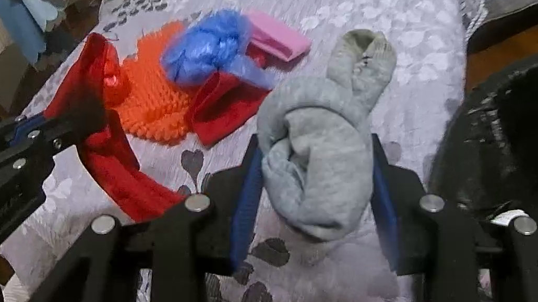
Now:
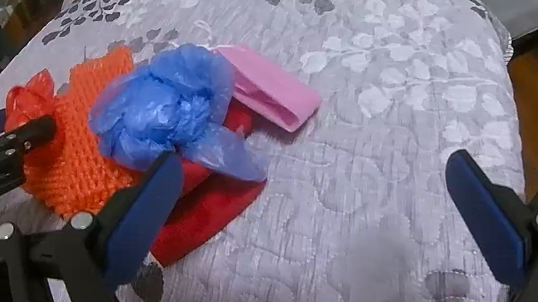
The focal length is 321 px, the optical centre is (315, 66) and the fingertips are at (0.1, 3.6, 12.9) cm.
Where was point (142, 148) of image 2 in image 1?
[197, 67]
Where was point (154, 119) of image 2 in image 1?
[204, 51]
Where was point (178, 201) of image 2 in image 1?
[217, 106]
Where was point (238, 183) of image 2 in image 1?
[256, 91]
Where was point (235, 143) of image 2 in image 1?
[253, 65]
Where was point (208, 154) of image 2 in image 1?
[236, 69]
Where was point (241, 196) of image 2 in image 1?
[257, 100]
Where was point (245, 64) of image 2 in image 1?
[261, 22]
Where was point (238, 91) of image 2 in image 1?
[255, 39]
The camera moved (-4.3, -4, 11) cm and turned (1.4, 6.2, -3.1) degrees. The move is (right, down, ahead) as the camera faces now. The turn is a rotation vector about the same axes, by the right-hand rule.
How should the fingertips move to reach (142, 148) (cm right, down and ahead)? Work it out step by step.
In image 1: (197, 67)
Lens distortion: too large to triangulate
Depth by eye: about 14.0 cm
Right of the camera: about -8.7 cm
Down from the camera: about 4.2 cm
Offset = (right, down, depth) - fingertips = (-8.7, 4.2, 14.0) - (0.1, 3.6, 12.9) = (-8.8, 0.6, 1.1) cm
Between the fingers? no
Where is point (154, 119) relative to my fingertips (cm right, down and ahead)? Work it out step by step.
In image 1: (204, 51)
Lens distortion: too large to triangulate
Depth by eye: about 14.8 cm
Right of the camera: about -8.3 cm
Down from the camera: about 2.8 cm
Offset = (right, down, depth) - fingertips = (-8.3, 2.8, 14.8) - (0.1, 3.6, 12.9) = (-8.4, -0.8, 1.9) cm
Between the fingers? no
